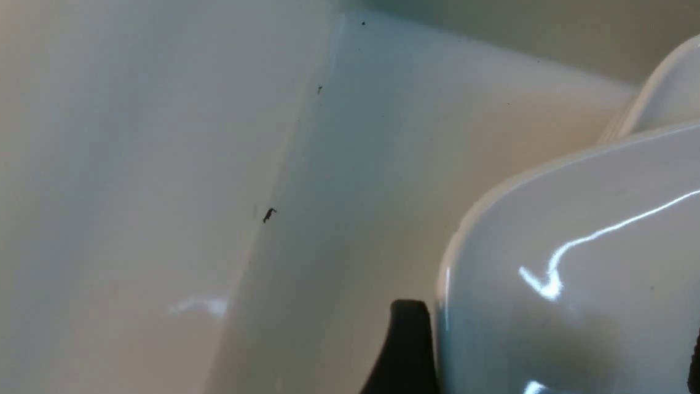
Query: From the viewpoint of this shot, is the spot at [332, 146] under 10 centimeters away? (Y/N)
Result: N.
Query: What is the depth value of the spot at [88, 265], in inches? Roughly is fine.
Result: 7 inches.
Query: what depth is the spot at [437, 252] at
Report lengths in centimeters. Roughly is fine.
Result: 19 centimeters.
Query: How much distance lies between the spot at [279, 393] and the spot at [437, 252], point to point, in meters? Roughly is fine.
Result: 0.07 meters.
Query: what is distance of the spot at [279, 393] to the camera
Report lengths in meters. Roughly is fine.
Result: 0.18 meters.
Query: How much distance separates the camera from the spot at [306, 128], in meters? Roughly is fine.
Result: 0.20 meters.
